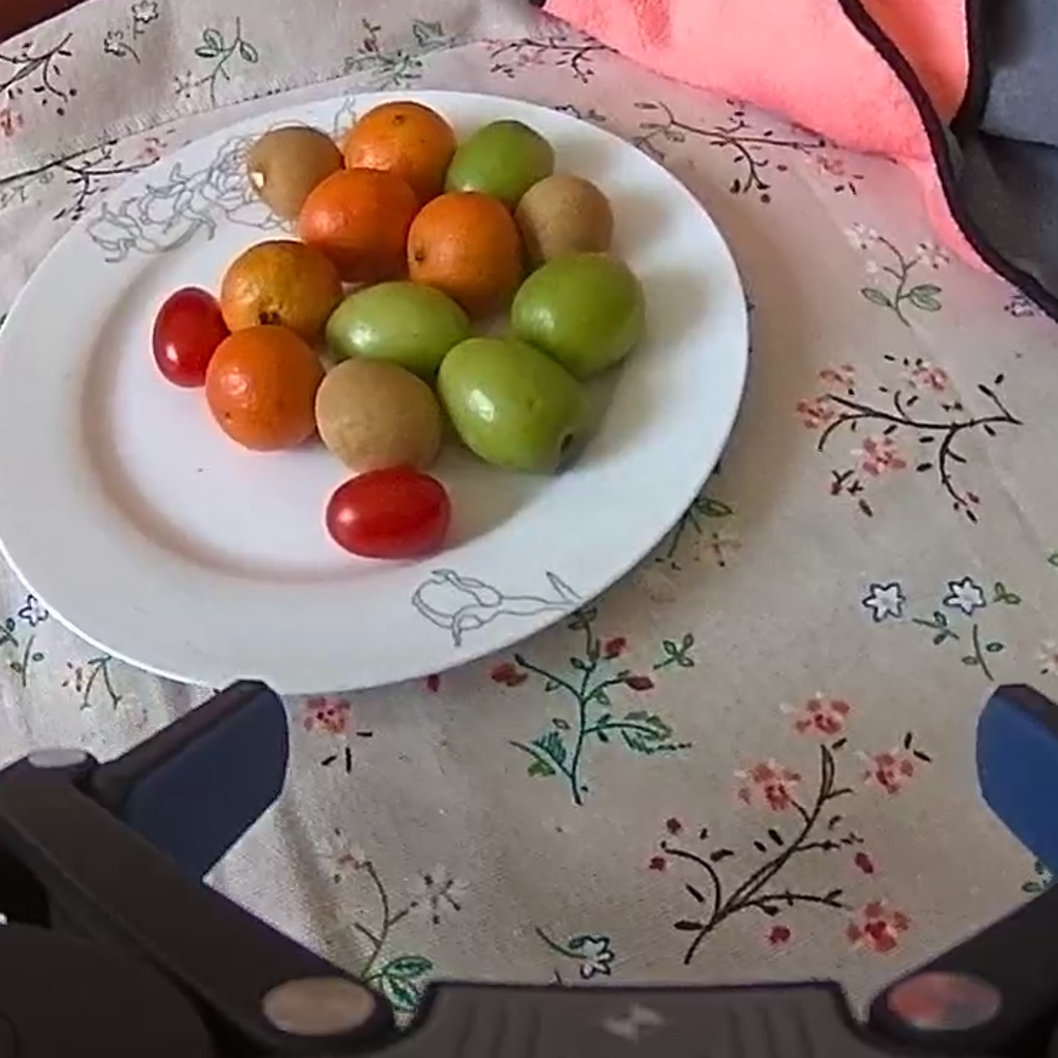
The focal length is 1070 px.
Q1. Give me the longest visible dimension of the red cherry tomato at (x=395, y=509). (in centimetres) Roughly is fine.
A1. 3

